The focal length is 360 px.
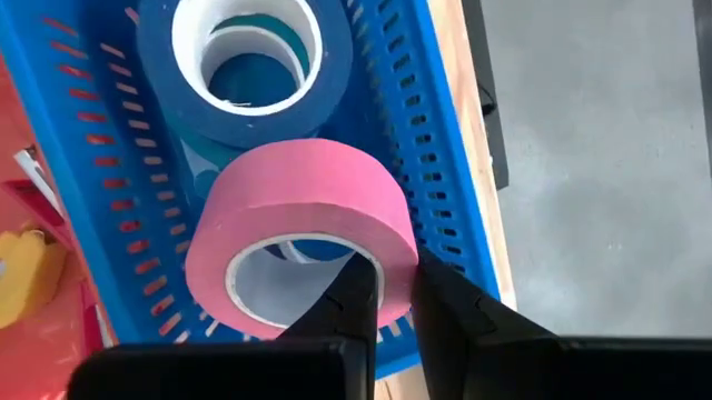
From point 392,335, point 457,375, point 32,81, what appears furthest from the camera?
point 392,335

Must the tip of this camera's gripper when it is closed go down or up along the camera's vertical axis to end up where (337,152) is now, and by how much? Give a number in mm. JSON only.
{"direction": "up", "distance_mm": 31}

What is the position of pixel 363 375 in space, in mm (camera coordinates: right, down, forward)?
(0, 27, 56)

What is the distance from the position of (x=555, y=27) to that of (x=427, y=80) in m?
1.21

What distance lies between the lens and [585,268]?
3.773 ft

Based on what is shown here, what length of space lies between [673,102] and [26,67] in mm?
1584

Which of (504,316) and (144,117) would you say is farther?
(144,117)

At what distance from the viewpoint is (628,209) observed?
3.834ft

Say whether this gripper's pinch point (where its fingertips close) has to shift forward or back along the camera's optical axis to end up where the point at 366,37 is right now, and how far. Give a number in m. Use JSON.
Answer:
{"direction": "forward", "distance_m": 0.023}

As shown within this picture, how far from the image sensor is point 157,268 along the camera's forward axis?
0.12 m

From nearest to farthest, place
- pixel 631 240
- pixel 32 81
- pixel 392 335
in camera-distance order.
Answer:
1. pixel 32 81
2. pixel 392 335
3. pixel 631 240

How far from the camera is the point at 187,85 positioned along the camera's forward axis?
0.341 ft

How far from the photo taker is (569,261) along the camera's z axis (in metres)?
1.14

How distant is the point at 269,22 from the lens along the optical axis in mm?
117

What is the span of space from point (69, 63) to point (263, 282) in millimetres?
85

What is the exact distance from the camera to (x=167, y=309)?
11.5 centimetres

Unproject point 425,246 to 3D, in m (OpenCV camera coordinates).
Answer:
(0.025, 0.018, 0.143)

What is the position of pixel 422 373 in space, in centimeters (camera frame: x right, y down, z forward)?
(2.9, 8.7, 18.0)

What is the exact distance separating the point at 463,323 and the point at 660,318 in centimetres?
157.7

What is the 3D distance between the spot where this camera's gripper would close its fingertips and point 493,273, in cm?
3.5

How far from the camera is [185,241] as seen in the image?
0.14 metres

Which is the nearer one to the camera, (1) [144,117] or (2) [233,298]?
(2) [233,298]

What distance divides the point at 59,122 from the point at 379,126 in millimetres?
103

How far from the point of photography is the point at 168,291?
11.8cm

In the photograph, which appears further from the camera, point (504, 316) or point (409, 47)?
point (409, 47)

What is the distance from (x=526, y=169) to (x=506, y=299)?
1.00m

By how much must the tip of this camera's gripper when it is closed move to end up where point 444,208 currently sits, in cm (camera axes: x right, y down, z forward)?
(1.8, -1.6, 1.7)
